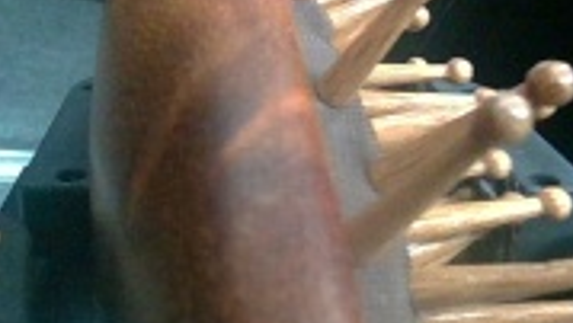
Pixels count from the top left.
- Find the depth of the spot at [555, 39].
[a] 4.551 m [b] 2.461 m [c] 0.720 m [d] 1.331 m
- d
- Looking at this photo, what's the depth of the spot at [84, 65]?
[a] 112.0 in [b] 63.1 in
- b
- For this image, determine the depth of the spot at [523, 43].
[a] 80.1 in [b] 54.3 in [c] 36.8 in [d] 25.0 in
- b
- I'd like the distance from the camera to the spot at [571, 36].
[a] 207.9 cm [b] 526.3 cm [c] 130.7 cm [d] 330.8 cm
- c
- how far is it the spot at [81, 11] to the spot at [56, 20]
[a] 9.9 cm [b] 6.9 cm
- a
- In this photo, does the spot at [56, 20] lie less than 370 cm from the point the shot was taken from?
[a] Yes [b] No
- a
